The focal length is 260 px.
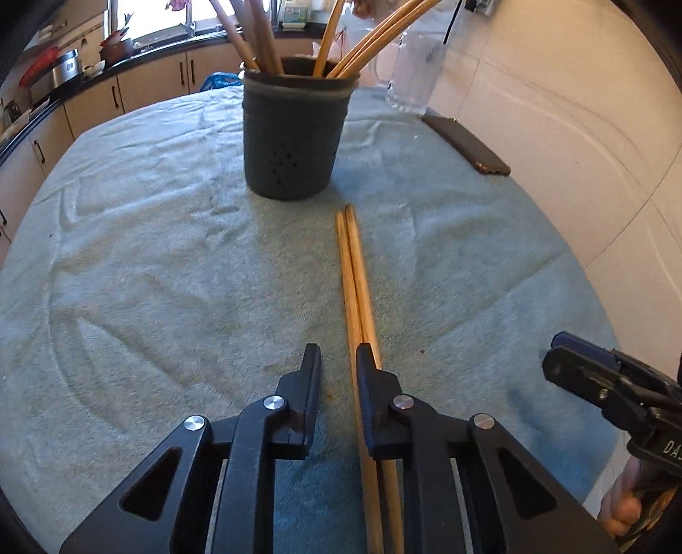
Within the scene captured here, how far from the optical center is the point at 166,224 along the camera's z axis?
162 millimetres

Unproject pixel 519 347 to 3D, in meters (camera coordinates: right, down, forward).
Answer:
(0.132, 0.046, 0.154)

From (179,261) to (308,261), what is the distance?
0.284ft

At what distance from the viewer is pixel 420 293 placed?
0.544ft

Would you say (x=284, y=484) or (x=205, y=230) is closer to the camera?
(x=284, y=484)

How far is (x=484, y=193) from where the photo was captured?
26.0 centimetres

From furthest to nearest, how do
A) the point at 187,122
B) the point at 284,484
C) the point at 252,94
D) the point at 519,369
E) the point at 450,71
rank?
the point at 450,71 → the point at 187,122 → the point at 519,369 → the point at 252,94 → the point at 284,484

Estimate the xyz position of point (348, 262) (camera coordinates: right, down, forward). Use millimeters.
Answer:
(6, -13, 166)

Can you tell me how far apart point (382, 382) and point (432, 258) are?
4.75 inches

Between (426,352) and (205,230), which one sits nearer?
(426,352)

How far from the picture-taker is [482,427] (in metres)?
0.063

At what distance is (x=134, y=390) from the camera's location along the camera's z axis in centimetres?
10.0

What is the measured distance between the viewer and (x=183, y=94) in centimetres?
84.2

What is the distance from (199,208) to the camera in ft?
0.573

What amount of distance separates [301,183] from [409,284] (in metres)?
0.106

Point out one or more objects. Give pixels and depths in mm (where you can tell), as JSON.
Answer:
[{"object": "cloth-covered table", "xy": [128, 256], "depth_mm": 142}, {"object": "dark perforated holder", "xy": [294, 141], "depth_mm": 149}, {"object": "clear glass jug", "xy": [414, 73]}, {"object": "dark phone", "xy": [469, 145], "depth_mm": 319}]

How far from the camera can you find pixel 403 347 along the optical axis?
0.470 ft

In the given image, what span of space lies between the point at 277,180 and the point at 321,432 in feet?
0.536
